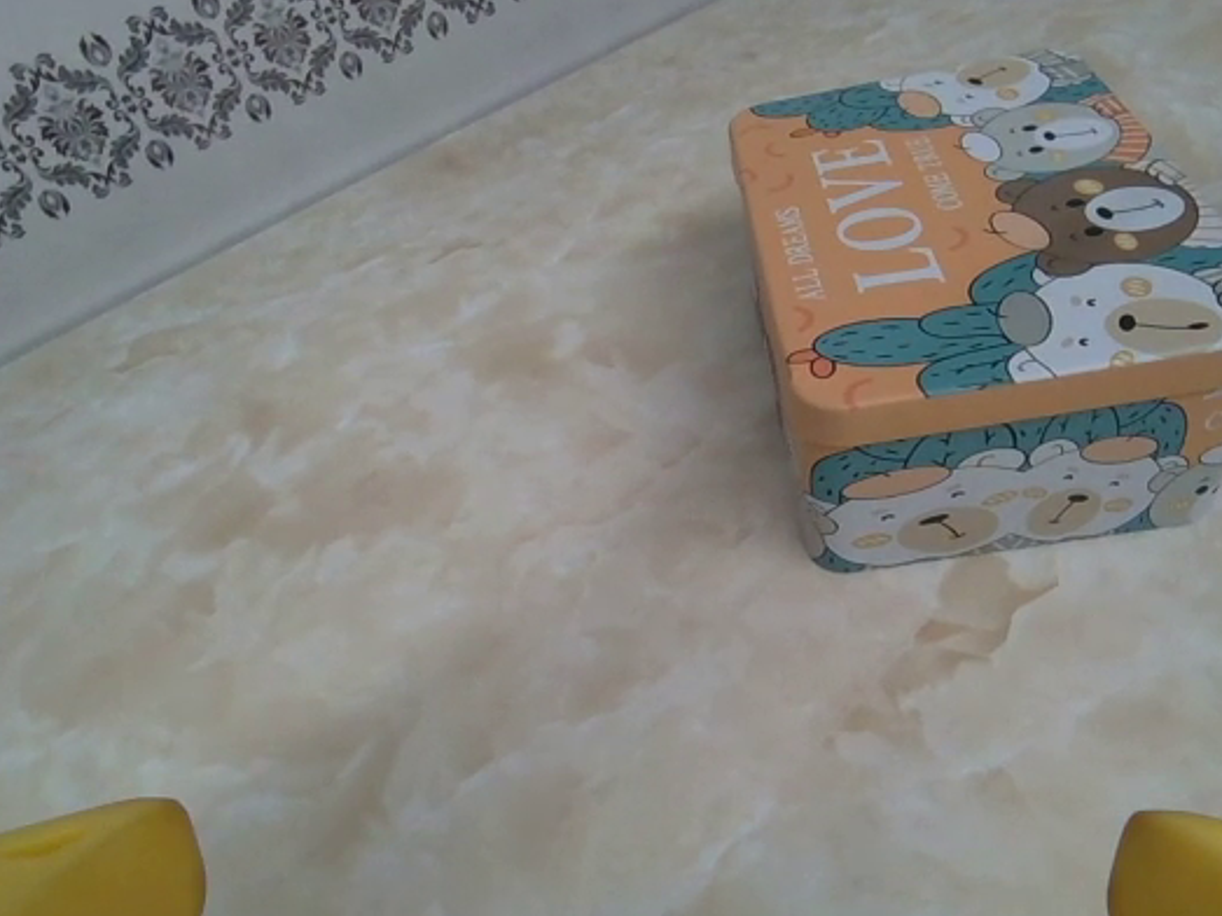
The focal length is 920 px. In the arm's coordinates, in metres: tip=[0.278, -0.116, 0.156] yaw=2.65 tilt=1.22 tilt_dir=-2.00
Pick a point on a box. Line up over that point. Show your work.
Box: pixel (1026, 337)
Going straight down, the gripper lands: below the image
Offset right in the image ≈ 0.087 m
Offset up in the image ≈ 0.159 m
Image right, in the arm's axes = (cos(yaw), sin(yaw)) = (cos(2.65), sin(2.65)) = (-0.882, 0.472)
Image up, in the arm's axes = (-sin(yaw), cos(yaw)) = (-0.472, -0.882)
Move = offset right × image right + offset up × image up = 0.087 × (-0.882, 0.472) + 0.159 × (-0.472, -0.882) = (-0.152, -0.099) m
Target = tip + move = (0.278, -0.116) + (-0.152, -0.099) = (0.126, -0.215) m
Length of the move = √((-0.152)² + (-0.099)²) = 0.181 m
Lined up before moving (within 0.02 m)? 0.181 ≥ 0.02, so no
